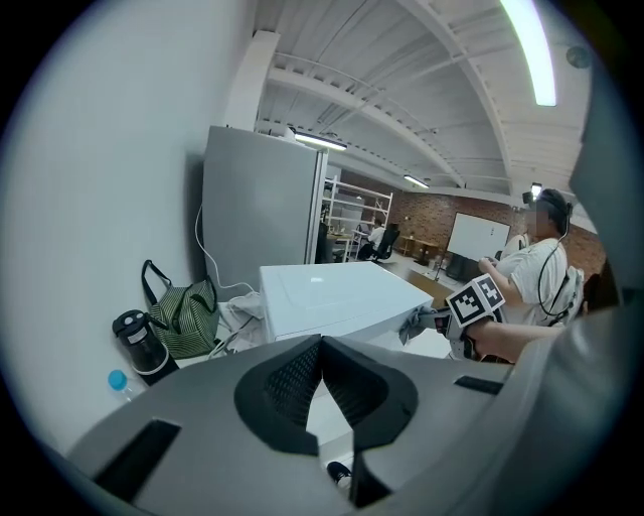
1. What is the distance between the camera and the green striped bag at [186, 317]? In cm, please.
About 31.1 centimetres
